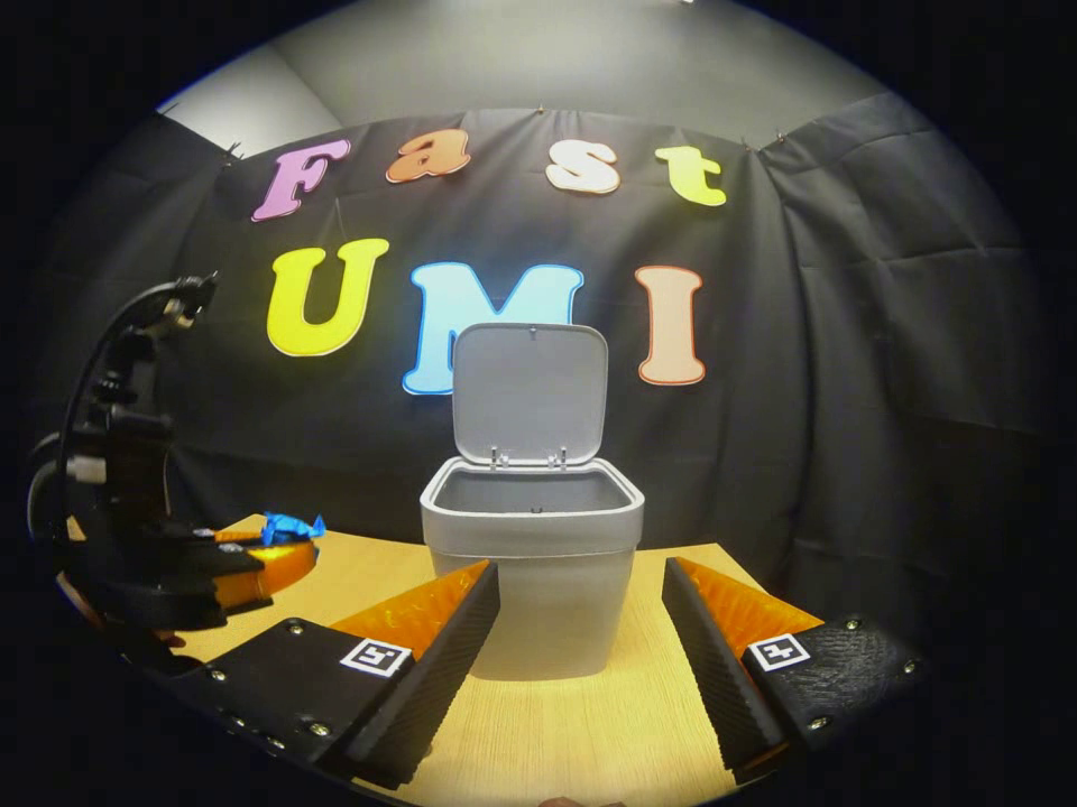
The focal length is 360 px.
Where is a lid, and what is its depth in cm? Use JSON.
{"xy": [528, 368], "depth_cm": 42.5}
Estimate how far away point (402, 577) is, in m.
0.495
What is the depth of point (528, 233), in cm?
65.5
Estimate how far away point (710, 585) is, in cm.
11.6
